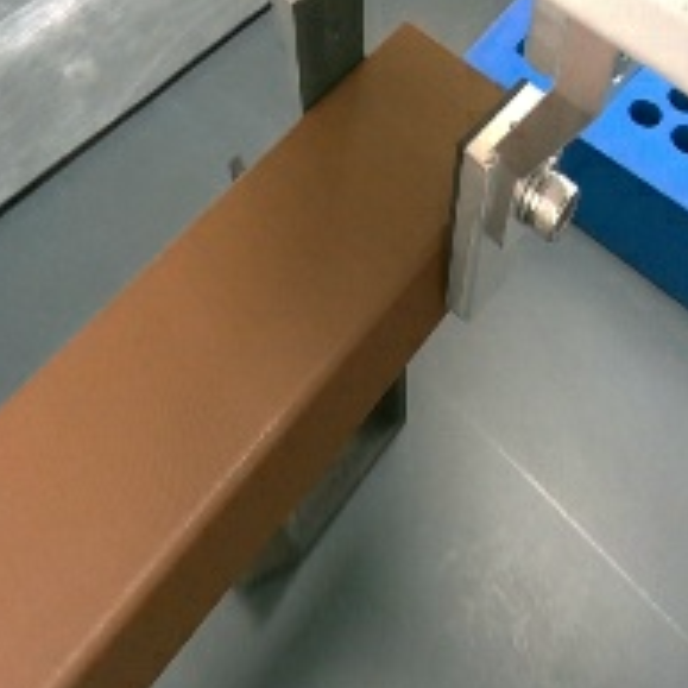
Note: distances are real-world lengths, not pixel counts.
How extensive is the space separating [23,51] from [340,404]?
1.289 ft

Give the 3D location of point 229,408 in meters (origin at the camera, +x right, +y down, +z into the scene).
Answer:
(-0.022, 0.009, 0.110)

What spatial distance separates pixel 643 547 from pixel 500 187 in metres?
0.219

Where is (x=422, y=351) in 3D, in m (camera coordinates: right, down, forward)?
(0.045, 0.003, 0.319)

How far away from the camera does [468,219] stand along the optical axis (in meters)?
0.110

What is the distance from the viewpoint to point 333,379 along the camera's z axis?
0.374 feet

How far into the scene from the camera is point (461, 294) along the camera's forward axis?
125 millimetres

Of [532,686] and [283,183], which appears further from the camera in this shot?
[532,686]

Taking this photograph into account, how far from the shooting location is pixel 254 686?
259 millimetres

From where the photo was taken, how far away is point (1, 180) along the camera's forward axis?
0.393 m

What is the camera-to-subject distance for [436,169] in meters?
0.128

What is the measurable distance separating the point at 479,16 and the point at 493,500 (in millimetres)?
307

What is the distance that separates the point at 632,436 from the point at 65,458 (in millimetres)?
271

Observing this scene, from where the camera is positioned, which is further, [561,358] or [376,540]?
[561,358]

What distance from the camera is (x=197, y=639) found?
0.270 m

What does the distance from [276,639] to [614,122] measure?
0.278 metres

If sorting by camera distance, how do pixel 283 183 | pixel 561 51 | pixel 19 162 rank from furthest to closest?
pixel 19 162
pixel 283 183
pixel 561 51

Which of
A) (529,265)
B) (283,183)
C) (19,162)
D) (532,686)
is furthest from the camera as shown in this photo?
(19,162)

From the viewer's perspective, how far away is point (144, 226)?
381mm

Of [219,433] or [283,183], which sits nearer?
[219,433]

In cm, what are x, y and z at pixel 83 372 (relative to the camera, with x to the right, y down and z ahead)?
(-5.3, 0.4, 11.5)

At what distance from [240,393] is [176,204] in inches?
11.93

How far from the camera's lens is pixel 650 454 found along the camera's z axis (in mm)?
281
